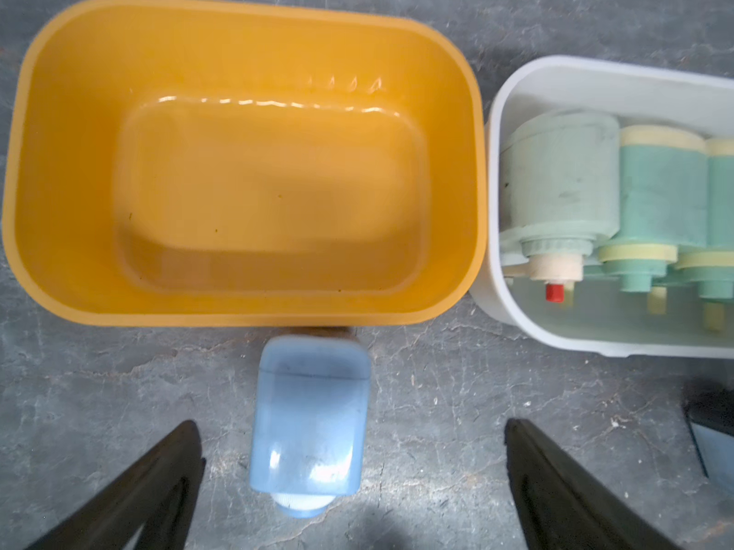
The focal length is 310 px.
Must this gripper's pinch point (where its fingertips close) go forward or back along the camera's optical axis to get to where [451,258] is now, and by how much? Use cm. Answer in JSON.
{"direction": "forward", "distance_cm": 9.8}

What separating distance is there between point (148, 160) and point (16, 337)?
13.8 cm

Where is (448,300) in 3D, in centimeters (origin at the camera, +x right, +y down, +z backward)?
(4.3, 1.2, -16.7)

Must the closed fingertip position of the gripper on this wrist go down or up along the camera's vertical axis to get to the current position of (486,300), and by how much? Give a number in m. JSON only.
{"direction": "up", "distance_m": 0.033}

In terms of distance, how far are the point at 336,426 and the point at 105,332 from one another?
0.173m

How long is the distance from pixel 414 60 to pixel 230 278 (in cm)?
18.0

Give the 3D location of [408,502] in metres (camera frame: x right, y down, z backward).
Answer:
(0.028, 0.149, -0.220)

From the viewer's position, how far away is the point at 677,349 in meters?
0.186

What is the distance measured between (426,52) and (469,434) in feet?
0.793

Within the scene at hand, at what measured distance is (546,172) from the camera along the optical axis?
162 mm

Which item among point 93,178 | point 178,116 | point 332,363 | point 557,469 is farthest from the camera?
point 178,116

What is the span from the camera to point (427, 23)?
0.822ft

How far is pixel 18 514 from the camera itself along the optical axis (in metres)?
0.182

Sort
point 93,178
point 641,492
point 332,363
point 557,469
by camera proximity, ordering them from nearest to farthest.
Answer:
1. point 557,469
2. point 332,363
3. point 93,178
4. point 641,492

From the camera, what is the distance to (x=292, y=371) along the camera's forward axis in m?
0.139

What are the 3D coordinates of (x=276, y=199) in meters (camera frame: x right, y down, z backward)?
(-0.065, -0.051, -0.217)

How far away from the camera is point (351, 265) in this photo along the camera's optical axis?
0.729 feet

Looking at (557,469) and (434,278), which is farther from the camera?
(434,278)

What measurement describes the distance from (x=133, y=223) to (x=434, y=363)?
23.1 cm

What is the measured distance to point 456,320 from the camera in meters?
0.235

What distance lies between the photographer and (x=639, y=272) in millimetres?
185

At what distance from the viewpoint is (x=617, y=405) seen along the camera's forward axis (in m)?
0.250

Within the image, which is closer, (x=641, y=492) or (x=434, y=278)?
(x=434, y=278)

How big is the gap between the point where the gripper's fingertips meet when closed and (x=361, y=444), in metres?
0.056

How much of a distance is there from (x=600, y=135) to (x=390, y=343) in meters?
0.164

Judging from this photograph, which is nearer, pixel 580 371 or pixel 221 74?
pixel 221 74

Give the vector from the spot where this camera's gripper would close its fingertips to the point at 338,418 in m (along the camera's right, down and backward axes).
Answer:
(-0.008, 0.013, -0.045)
